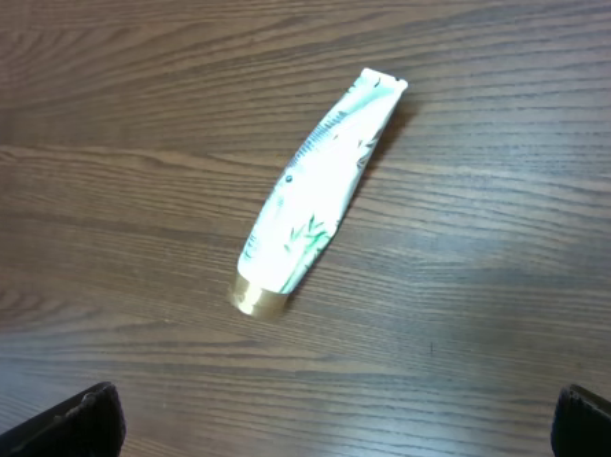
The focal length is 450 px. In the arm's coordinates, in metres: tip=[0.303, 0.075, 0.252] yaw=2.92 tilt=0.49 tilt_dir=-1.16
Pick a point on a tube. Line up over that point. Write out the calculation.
Tube: at (306, 203)
Going straight down, the gripper lands at: (439, 279)
Offset right in the picture ≈ -0.095 m
Offset up in the picture ≈ 0.058 m
Picture right, in the arm's axes = (cos(yaw), sin(yaw)) = (cos(2.92), sin(2.92)) = (-0.976, 0.220)
Picture up, in the arm's axes = (-sin(yaw), cos(yaw)) = (-0.220, -0.976)
Move = offset right * picture right + offset up * picture up = -0.095 * (-0.976, 0.220) + 0.058 * (-0.220, -0.976) = (0.080, -0.078) m
Goal = tip + move = (0.303, 0.075) + (0.080, -0.078) = (0.383, -0.003) m
Length of the move = sqrt(0.080^2 + (-0.078)^2) = 0.112 m
Lined up before the move (within 0.02 m)? 0.112 >= 0.02, so no
